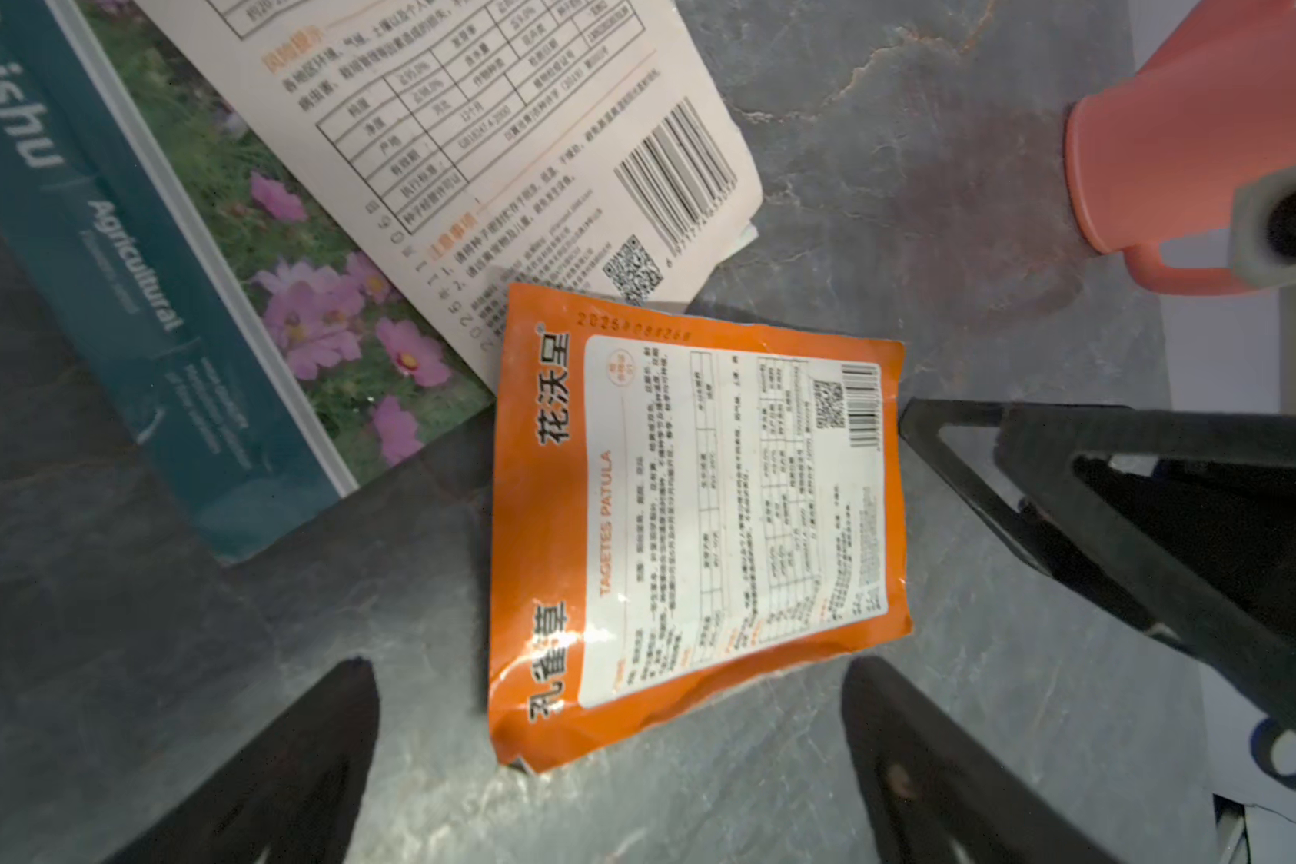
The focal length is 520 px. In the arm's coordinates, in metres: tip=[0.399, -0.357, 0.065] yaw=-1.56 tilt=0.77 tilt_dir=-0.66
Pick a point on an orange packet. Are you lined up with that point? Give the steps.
Orange packet: at (698, 520)
Spot straight below the gripper: (524, 632)
Gap right in the picture: about 0.057 m
Gap up in the picture: about 0.021 m
Picture right, in the arm's axes = (cos(yaw), sin(yaw)) = (cos(-1.56), sin(-1.56)) = (0.011, -1.000)
Picture up, in the arm's axes = (-sin(yaw), cos(yaw)) = (1.000, 0.011)
Move = gap right * picture right + gap up * picture up = 0.057 * (0.011, -1.000) + 0.021 * (1.000, 0.011) = (0.022, -0.057) m
New position = tip + move = (0.399, -0.357) + (0.022, -0.057) = (0.421, -0.414) m
Distance to move = sqrt(0.022^2 + (-0.057)^2) = 0.061 m
Lined up (within 0.02 m)? 0.061 >= 0.02, so no
